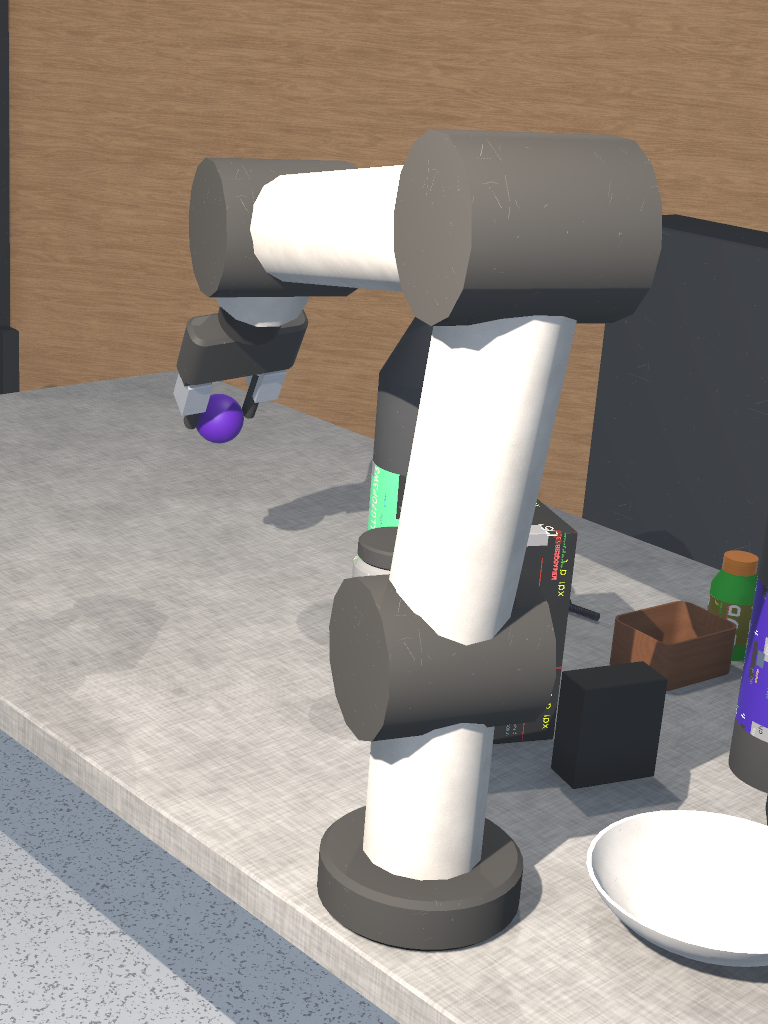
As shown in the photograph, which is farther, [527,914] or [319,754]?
[319,754]

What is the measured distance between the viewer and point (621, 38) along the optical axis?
359.8cm

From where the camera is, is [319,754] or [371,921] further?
[319,754]

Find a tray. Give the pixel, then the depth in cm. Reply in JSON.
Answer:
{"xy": [675, 628], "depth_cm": 143.3}

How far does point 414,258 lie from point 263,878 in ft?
1.403

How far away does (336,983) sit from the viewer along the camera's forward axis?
2.325 m

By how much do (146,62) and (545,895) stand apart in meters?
3.106

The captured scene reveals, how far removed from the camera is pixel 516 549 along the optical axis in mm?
902

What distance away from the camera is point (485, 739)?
963mm

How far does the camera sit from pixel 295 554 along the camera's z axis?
1.590 meters

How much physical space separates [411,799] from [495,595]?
143 mm

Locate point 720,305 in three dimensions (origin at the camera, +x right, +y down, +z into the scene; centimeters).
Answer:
(64.8, -39.8, 306.9)

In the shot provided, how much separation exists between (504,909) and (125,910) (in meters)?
1.600

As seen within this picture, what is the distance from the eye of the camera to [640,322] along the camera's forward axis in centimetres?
321.8

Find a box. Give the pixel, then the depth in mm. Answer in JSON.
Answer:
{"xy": [608, 724], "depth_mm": 1163}

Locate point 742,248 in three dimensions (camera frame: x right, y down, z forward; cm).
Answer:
(67.8, -49.8, 301.0)

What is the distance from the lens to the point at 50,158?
3875 millimetres

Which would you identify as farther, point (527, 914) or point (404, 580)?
point (527, 914)

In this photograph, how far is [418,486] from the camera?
888 mm
